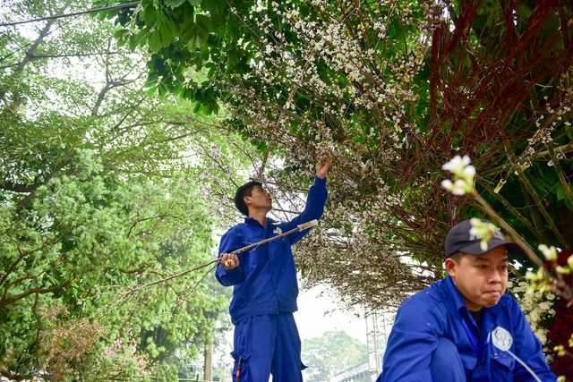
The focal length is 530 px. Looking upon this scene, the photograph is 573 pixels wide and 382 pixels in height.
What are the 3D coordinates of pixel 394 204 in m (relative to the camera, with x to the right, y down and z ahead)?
(0.77, 0.10, 3.77)

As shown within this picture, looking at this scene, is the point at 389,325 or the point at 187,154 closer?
the point at 389,325

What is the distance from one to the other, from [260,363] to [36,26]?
1454 cm

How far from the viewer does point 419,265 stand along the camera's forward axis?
5.16 meters

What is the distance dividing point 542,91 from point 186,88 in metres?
3.30

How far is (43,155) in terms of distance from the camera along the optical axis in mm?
11367

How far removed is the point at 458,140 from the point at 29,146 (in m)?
9.54

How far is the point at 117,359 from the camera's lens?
11.2 m

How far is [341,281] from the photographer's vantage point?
18.0 ft

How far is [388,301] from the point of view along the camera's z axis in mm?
6281

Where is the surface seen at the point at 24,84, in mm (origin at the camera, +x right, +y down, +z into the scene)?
(-5848, -2379, 11820)

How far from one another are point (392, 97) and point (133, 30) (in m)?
2.81

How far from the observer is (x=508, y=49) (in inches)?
111

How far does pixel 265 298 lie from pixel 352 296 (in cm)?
267

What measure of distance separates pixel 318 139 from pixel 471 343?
2021 mm

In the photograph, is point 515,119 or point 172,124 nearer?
point 515,119

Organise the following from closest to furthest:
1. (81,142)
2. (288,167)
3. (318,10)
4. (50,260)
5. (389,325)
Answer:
(318,10) < (288,167) < (389,325) < (50,260) < (81,142)

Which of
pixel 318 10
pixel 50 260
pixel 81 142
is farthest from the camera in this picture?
pixel 81 142

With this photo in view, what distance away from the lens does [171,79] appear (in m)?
5.36

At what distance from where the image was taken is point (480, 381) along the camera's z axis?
194cm

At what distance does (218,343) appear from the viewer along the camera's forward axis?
129ft

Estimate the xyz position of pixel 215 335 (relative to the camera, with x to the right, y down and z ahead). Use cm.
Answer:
(-519, 1058, 3862)
